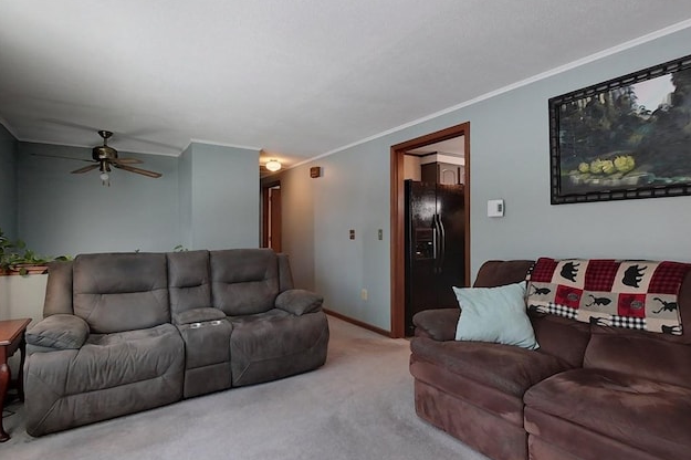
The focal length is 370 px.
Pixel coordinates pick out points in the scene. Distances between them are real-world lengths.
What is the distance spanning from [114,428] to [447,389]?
2.03 m

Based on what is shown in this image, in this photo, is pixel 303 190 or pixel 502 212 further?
pixel 303 190

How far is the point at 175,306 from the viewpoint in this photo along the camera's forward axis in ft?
10.1

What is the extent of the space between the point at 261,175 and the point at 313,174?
203cm

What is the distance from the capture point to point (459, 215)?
4.60 meters

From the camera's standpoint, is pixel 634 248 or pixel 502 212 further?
pixel 502 212

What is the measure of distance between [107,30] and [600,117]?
3027 mm

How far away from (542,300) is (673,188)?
935 mm

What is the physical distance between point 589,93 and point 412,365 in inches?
83.6

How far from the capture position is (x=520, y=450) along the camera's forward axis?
1738 millimetres

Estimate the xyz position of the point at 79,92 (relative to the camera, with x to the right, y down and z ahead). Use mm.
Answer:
(-2206, -1140, 3060)

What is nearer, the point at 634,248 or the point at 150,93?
the point at 634,248

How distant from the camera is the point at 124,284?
2979 mm

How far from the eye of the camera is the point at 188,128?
4.13m

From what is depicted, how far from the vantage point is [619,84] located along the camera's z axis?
2.28m

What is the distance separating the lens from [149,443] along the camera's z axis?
2.10m

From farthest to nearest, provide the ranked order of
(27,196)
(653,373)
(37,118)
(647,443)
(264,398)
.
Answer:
(27,196) > (37,118) > (264,398) > (653,373) > (647,443)

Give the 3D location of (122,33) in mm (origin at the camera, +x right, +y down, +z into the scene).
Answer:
(-1287, -1132, 2128)

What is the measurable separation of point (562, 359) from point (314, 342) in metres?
1.83

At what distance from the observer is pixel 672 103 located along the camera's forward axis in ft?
6.72

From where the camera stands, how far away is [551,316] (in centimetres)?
224

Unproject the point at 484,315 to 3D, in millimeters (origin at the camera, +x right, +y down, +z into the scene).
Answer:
(858, 527, 2265)

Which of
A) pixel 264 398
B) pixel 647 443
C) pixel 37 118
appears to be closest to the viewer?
pixel 647 443
